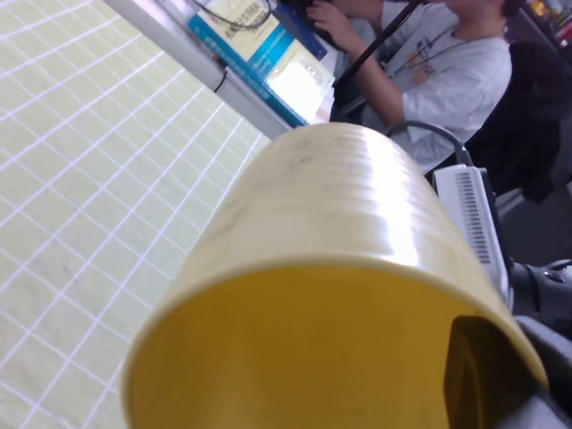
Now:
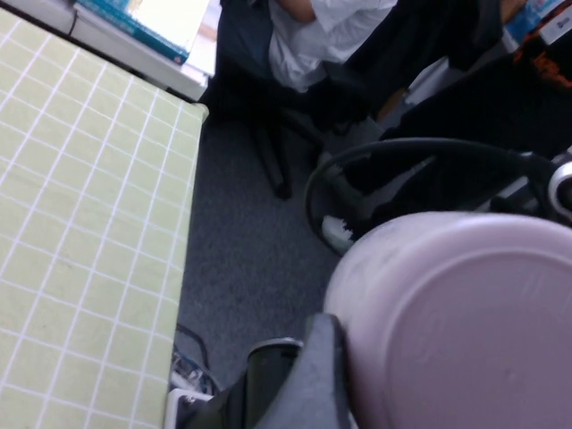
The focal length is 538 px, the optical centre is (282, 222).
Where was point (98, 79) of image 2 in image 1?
[236, 128]
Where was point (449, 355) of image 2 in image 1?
out of view
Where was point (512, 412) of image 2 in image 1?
out of view
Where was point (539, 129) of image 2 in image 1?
out of view
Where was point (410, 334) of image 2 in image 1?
out of view
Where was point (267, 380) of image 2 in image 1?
on the gripper
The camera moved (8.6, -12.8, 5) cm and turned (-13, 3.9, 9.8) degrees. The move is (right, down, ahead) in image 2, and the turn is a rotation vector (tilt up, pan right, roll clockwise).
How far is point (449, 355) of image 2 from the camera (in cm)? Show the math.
Same point in image 1: out of view, so can't triangulate
Estimated depth ≈ 9.7 cm
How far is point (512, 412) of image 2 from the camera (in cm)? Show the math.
Same point in image 1: out of view, so can't triangulate
Estimated depth ≈ 9.7 cm
